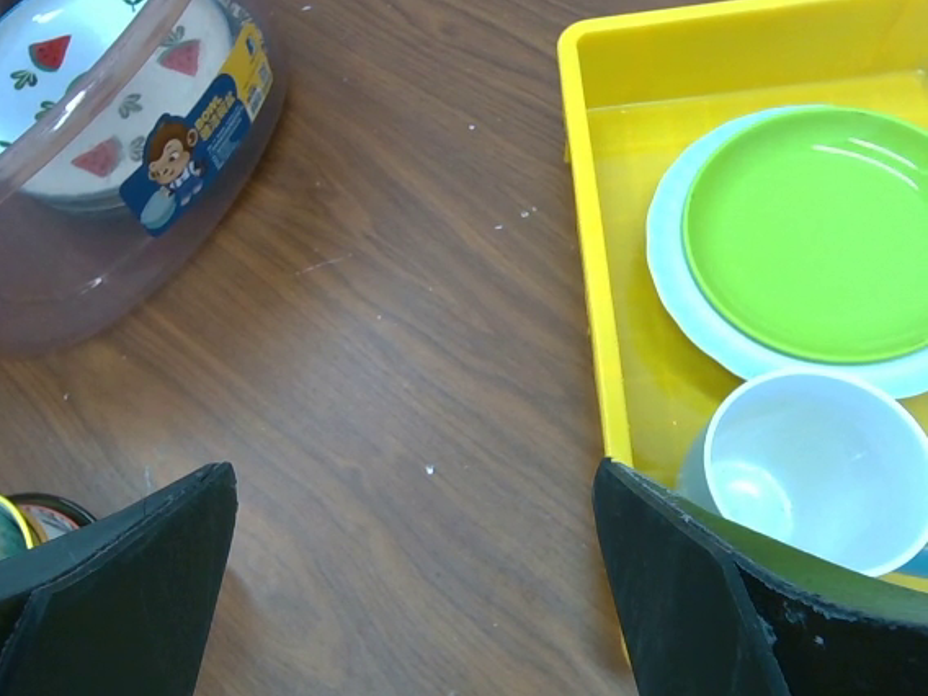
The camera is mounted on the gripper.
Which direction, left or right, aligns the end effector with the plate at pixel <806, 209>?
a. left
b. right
b. right
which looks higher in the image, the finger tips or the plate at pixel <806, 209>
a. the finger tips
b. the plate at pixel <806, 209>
b. the plate at pixel <806, 209>
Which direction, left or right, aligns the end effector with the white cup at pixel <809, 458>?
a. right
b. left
a. right
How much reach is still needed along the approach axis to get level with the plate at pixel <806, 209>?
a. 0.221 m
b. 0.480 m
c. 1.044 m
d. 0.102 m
a. 0.221 m
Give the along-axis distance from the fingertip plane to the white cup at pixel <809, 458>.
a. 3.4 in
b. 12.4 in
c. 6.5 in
a. 3.4 in
